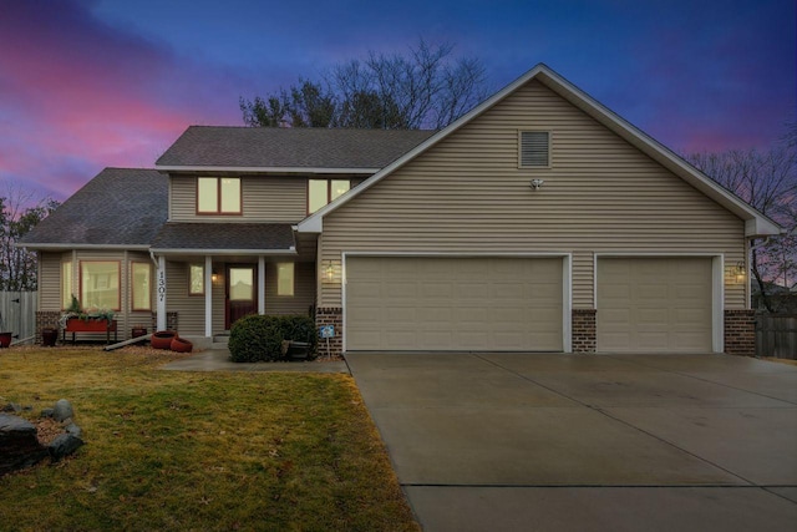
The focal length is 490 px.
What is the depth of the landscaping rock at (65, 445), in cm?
423.8
